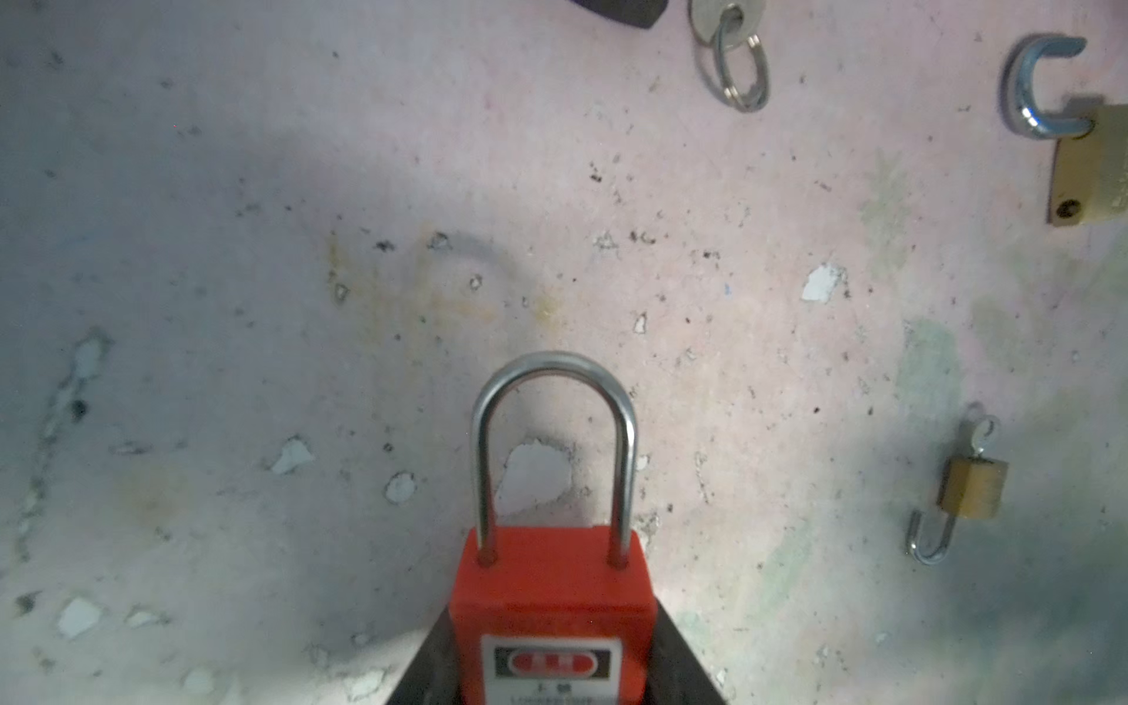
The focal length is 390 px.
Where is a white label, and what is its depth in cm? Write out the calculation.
Pixel: (534, 669)
Edge pixels: (483, 670), (620, 670)
Span in pixels = 620 − 483 = 137 px
Real span ≈ 2.5 cm
Depth = focal length × real span / span in pixels = 390 × 2.5 / 137 = 7.1 cm
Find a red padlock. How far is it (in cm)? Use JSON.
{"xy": [554, 606], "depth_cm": 6.9}
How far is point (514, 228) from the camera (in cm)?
9.2
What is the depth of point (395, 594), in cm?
9.7
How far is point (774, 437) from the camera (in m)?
0.125
